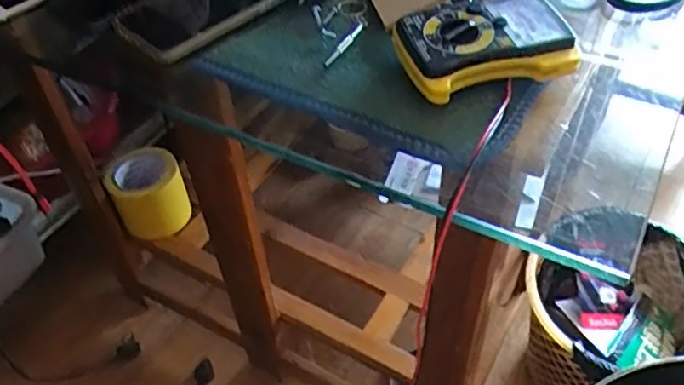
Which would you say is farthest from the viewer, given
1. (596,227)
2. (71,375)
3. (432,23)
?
(71,375)

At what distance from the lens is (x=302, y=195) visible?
4.229ft

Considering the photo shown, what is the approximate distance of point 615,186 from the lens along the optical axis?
1.222 m

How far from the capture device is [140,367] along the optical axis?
3.366 ft

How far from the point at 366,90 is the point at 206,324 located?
2.284 feet

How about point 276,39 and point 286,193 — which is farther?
point 286,193

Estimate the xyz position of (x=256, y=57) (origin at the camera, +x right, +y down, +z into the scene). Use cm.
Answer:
(-6.5, -10.3, 47.1)

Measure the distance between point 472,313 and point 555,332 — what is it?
0.250 metres

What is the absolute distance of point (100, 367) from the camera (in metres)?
1.021

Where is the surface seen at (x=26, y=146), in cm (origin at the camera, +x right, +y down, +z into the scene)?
(-48.0, -7.1, 94.2)

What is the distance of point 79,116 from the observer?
99.6 centimetres

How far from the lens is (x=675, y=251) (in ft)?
2.900

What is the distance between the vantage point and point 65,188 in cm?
105.4

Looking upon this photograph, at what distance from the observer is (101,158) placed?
1108 mm

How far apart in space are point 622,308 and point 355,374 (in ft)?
1.392

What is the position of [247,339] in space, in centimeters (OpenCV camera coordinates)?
(-15.2, 23.5, 99.1)

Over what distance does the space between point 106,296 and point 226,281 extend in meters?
0.385

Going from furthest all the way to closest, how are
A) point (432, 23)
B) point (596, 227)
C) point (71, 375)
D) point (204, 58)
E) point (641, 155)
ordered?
point (641, 155) → point (71, 375) → point (596, 227) → point (204, 58) → point (432, 23)

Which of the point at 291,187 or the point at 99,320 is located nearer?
the point at 99,320

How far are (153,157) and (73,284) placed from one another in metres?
0.368

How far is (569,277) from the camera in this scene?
36.49 inches

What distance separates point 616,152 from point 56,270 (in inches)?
43.81

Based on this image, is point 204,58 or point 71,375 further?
point 71,375
